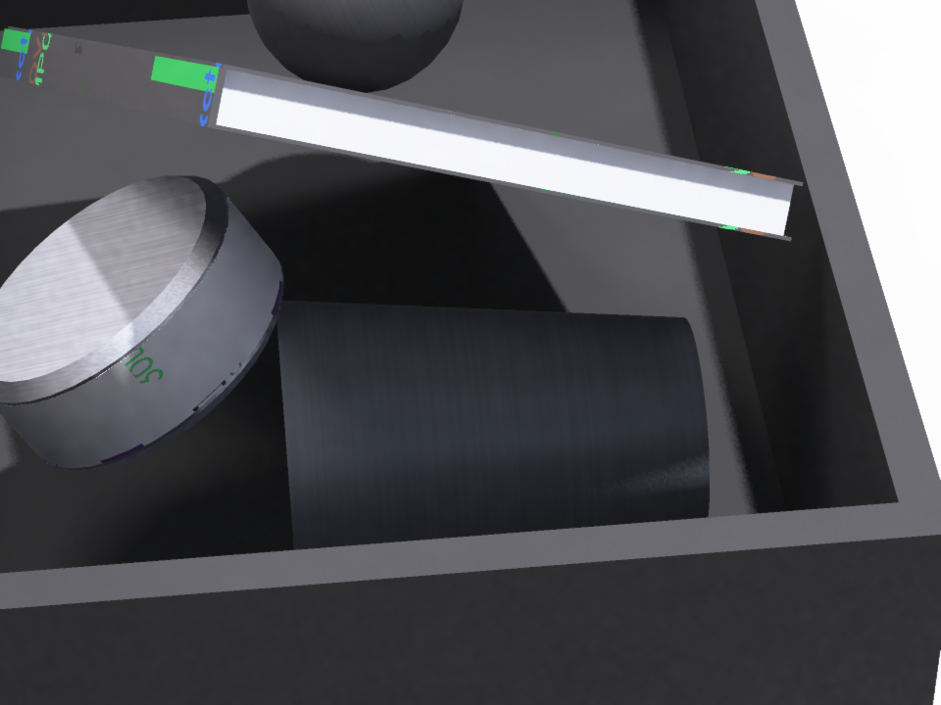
- I'm checking: the can at (x=133, y=322) further than 40cm from the camera? Reply YES or NO.
- YES
- Would you say the book at (x=400, y=132) lies more than 30cm from where the camera is? Reply YES or NO.
- YES
- is the cup at (x=486, y=421) closer than 40cm to the camera
Reply YES or NO.
- NO
- Is the surface at (x=293, y=385) more remote from the camera than the surface at (x=526, y=268)? Reply YES or NO.
- NO
- What's the straight distance from the surface at (x=152, y=87) over to the surface at (x=526, y=268), in centimetres? Round it.
- 22cm
- Estimate depth: the surface at (x=152, y=87). Report lengths in centimetres. Round it.
- 77cm
